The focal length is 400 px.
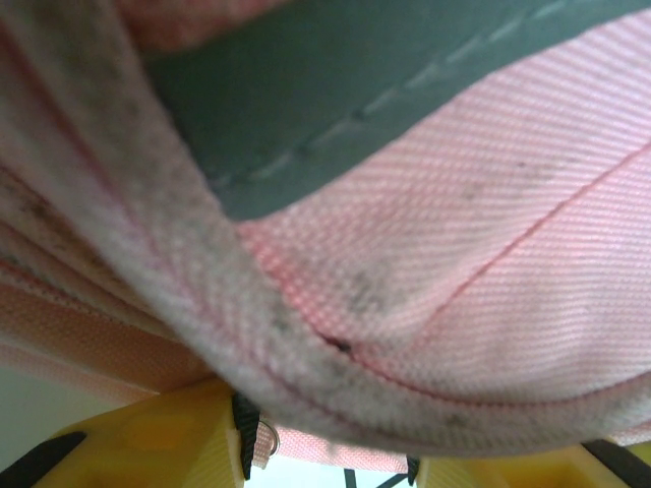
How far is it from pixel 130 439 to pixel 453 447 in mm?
51

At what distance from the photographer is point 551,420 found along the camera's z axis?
2.54 inches

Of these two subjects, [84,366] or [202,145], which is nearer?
[202,145]

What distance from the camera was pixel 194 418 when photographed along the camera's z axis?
0.070m

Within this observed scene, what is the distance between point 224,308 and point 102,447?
0.101 ft

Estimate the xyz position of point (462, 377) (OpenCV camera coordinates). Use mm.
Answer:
(22, 21, 64)

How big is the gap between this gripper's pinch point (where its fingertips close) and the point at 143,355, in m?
0.042

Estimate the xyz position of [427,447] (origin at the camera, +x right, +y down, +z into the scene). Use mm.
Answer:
(16, 32, 63)

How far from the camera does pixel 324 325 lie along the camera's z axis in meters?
0.057

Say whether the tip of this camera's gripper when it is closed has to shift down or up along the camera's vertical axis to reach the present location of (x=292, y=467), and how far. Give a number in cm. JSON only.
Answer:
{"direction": "down", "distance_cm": 3.0}

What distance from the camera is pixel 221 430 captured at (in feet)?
0.219

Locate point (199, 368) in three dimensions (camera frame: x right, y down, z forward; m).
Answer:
(-0.024, 0.024, 0.079)

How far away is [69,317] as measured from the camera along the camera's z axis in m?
0.068

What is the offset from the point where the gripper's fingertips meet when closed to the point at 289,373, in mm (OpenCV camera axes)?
(-6, -16, -37)

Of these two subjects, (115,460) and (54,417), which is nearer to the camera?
(115,460)

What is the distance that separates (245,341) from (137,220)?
0.021 metres

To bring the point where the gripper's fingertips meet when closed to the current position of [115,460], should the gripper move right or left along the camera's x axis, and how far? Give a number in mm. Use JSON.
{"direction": "left", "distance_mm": 32}

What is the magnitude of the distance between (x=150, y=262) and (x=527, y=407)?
6.3 cm

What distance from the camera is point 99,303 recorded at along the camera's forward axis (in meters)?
0.064

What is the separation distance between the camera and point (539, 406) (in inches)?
2.64

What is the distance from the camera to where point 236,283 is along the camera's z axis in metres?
0.054

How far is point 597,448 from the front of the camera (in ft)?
0.202

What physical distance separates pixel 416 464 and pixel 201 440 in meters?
0.048

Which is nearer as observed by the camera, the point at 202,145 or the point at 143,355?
the point at 202,145
